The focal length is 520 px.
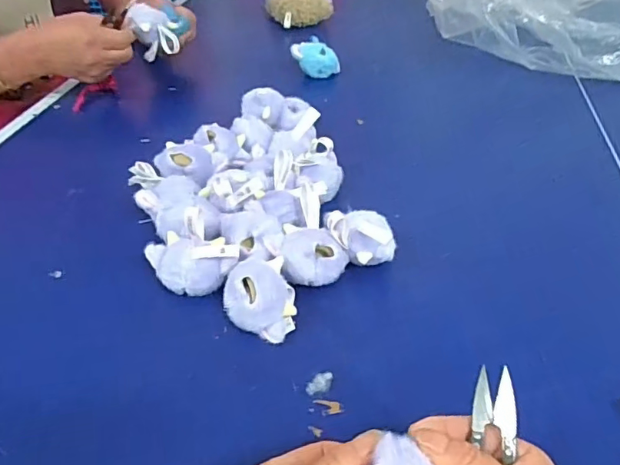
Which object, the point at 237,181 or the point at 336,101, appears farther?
the point at 336,101

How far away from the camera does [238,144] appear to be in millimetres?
581

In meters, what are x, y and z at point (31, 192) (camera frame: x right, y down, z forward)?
(-0.292, -0.042, 0.552)

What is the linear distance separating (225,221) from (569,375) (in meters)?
0.315

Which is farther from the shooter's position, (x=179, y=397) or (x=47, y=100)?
(x=47, y=100)

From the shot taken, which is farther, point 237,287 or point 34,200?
point 34,200

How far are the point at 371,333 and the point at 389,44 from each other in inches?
24.29

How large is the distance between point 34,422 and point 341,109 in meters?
0.520

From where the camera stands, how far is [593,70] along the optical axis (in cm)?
79.0

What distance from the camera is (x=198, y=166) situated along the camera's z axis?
0.540m

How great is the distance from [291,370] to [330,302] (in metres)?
0.076

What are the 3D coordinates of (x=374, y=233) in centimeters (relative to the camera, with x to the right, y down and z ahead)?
(5.7, 0.1, 46.2)

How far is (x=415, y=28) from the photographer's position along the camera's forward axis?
0.923 metres

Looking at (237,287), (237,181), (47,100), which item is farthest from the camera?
(47,100)

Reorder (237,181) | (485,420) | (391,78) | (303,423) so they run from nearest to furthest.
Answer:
(485,420) < (303,423) < (237,181) < (391,78)

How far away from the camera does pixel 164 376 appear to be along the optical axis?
39.3cm

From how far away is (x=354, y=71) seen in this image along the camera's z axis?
814 mm

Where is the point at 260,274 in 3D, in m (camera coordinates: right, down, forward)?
(-0.039, 0.033, 0.412)

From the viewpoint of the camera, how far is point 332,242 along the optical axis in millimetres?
449

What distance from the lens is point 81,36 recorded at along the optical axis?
0.635m

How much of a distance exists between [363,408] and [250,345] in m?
0.101

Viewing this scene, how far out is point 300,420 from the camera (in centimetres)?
36.8

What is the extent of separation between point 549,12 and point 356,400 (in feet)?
2.443
